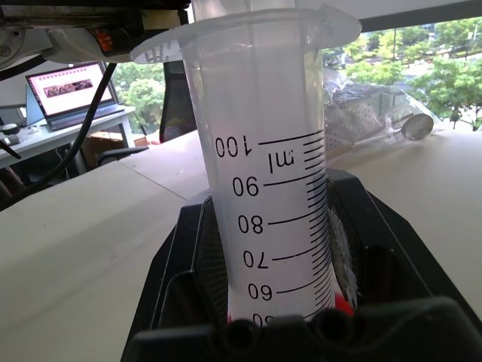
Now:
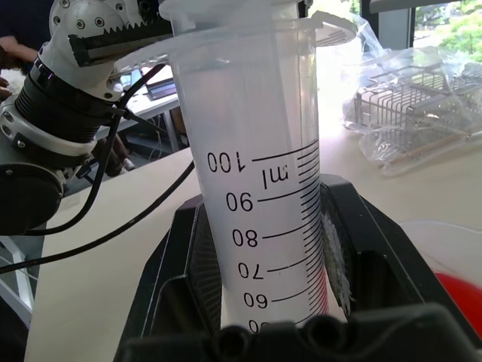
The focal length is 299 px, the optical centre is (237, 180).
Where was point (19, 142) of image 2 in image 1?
out of view
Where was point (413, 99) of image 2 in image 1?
hidden
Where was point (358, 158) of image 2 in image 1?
hidden
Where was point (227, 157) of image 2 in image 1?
moved
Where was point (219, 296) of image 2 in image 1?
on the gripper
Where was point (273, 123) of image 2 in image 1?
moved
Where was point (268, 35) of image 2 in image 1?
moved
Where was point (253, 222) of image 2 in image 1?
moved
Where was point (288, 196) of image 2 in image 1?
moved
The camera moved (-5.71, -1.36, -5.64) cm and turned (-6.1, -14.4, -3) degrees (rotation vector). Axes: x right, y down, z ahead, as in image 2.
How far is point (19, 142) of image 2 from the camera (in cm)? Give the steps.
Same point in image 1: out of view, so can't triangulate
Estimated depth ≈ 20.3 cm
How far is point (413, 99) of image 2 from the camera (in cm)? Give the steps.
Same point in image 1: hidden, so can't triangulate
Estimated depth ≈ 44.4 cm
